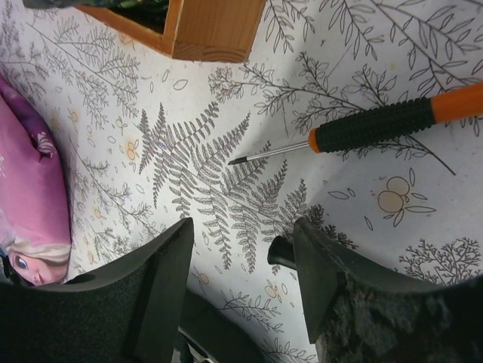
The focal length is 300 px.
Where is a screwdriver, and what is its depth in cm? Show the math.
Pixel: (363, 128)
Edge pixels: (353, 114), (361, 146)
Apparent size = sqrt((361 - 353)**2 + (146 - 114)**2) = 33 px
Actual size ~ 1.3 cm
Distance = focal length * actual size / apparent size = 300 * 1.3 / 33 = 11.8 cm
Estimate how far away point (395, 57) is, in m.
0.109
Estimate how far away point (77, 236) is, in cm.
32.0
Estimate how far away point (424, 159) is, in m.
0.112
